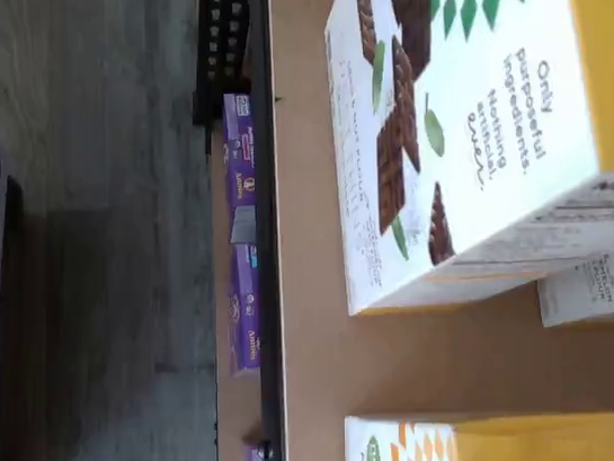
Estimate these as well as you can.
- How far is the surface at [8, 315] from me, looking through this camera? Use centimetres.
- 96.0 centimetres
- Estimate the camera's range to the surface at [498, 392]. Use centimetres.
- 30.4 centimetres
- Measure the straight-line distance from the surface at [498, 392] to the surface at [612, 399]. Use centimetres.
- 5.6 centimetres
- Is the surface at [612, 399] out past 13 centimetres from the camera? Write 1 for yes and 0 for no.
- 1
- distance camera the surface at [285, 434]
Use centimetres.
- 28.8 centimetres
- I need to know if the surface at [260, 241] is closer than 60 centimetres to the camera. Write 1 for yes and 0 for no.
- 1
